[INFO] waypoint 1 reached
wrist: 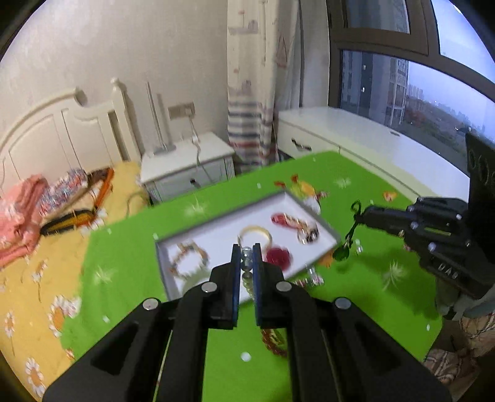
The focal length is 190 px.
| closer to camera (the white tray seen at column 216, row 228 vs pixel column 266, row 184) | the white tray seen at column 216, row 228 |
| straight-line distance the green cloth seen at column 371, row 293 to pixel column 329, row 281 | 7.9 centimetres |
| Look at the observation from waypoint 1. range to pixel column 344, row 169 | 52.0 centimetres |
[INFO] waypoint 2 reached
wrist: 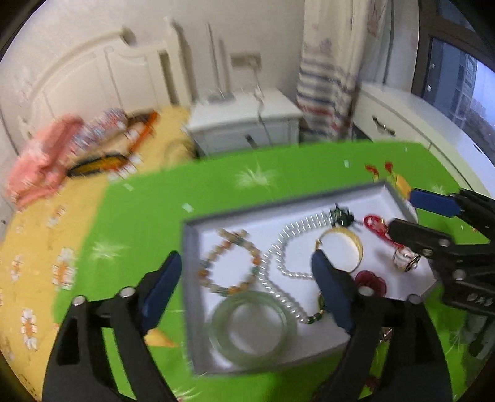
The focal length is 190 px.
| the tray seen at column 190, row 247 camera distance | 20.8 centimetres |
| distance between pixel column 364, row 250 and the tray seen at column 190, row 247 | 20.9 centimetres |
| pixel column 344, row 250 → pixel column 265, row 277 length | 9.9 centimetres |
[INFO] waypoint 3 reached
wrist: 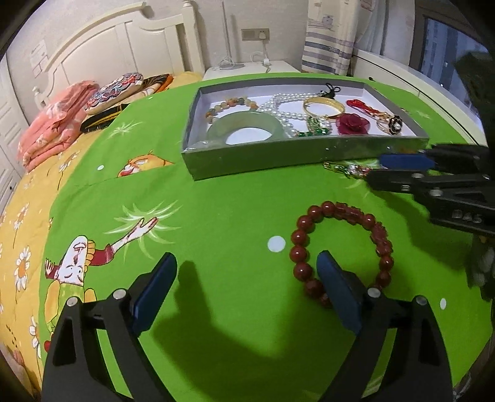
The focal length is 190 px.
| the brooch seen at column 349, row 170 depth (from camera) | 16.1 centimetres |
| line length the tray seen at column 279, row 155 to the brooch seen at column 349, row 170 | 7.2 centimetres |
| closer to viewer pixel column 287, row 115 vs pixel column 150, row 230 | pixel column 150, row 230 |
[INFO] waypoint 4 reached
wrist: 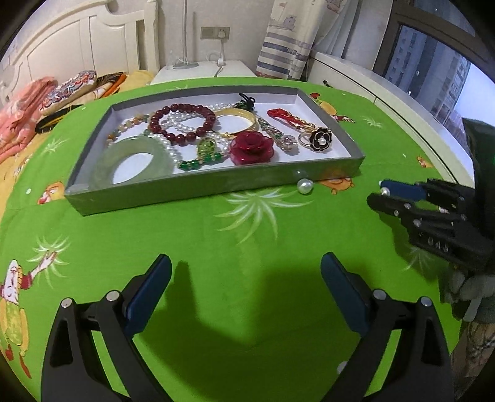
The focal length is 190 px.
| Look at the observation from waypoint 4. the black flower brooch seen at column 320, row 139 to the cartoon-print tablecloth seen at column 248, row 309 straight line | 18.1 centimetres |
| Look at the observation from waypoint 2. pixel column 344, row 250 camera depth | 20.0 centimetres |
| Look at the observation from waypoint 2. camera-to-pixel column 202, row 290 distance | 18.5 centimetres |
